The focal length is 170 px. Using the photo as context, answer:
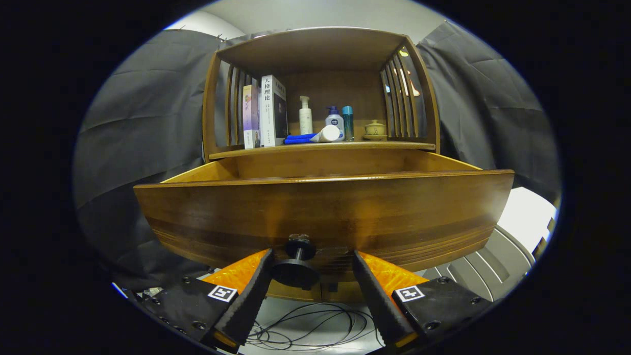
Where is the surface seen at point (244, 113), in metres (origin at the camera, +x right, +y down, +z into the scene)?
(-0.219, -0.229, 0.450)

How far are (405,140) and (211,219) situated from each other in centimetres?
51.8

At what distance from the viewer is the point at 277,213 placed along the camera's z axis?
13.8 cm

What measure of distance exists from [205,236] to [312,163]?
334 millimetres

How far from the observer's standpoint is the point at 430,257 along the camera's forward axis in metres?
0.14

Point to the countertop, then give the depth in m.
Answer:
[395, 145], 0.311 m

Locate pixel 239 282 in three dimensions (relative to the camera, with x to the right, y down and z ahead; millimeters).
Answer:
(-50, 77, 79)

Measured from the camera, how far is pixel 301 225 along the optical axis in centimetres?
13.9

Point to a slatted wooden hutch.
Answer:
(318, 47)

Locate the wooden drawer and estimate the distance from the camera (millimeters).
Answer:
(323, 210), 134 millimeters

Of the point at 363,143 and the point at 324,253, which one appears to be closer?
the point at 324,253

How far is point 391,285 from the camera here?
0.07m

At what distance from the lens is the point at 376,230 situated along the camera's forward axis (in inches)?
5.37

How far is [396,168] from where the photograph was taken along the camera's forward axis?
429 millimetres

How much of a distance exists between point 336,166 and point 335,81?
0.46 metres

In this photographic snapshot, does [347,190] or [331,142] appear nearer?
[347,190]

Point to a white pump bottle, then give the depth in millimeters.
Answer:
[305, 115], 544 millimeters

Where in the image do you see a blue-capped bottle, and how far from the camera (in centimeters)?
(334,117), 52.6 centimeters

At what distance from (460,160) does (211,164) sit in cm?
115.1

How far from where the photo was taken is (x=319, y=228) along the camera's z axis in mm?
139

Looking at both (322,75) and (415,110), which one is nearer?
(415,110)

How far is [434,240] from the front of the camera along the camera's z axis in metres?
0.14

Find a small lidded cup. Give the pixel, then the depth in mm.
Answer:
(374, 129), 527 mm
